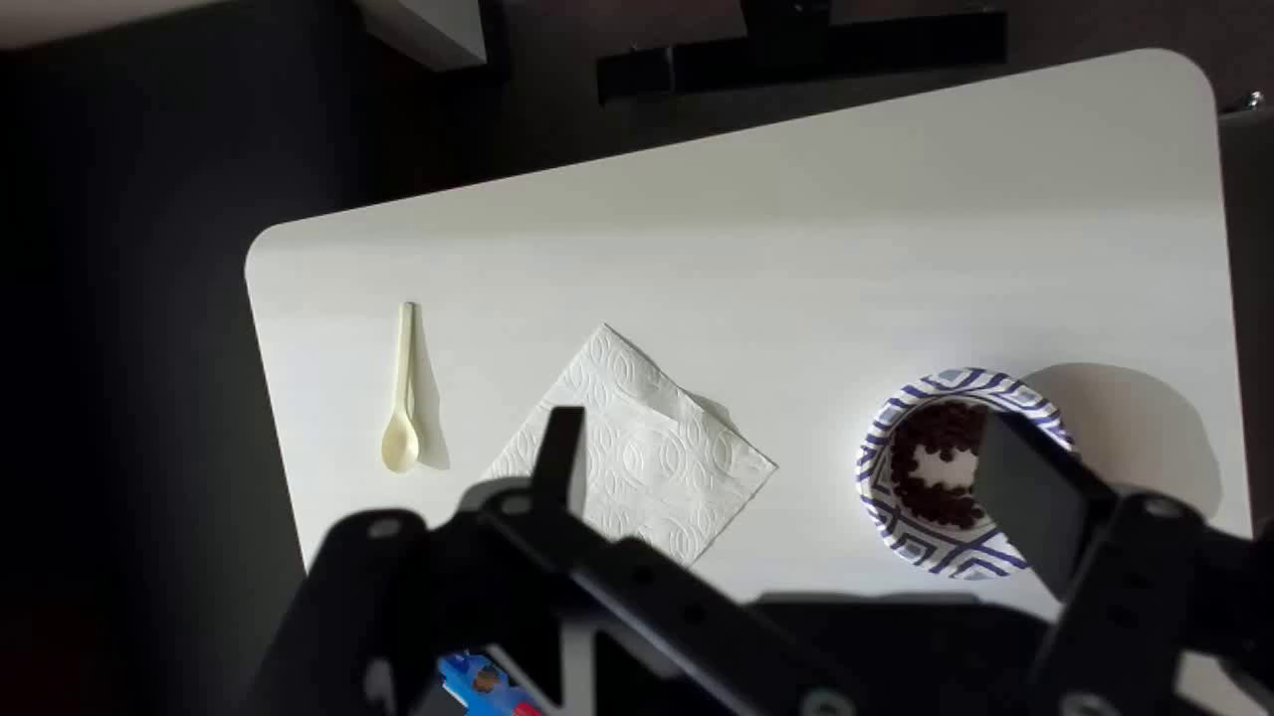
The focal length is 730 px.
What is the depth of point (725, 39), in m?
1.171
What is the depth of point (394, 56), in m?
1.092
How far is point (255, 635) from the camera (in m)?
1.004
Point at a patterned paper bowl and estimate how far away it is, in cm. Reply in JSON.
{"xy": [881, 497], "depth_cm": 53.0}
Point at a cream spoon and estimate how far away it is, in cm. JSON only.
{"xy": [403, 398], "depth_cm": 63.2}
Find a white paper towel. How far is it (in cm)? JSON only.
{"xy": [657, 458], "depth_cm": 58.9}
